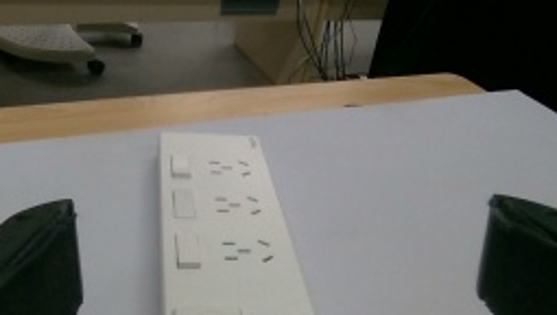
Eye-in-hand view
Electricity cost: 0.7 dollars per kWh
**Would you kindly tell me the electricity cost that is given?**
0.7 dollars per kWh

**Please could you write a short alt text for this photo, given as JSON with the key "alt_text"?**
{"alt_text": "A power strip with switches and sockets lying on a table between two gripper fingers."}

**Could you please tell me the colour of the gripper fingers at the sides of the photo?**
The gripper fingers are black.

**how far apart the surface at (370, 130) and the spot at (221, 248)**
In the real scene, the surface at (370, 130) and the spot at (221, 248) are separated by 271 millimetres, point to point.

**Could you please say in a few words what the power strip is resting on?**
On the white tabletop surface.

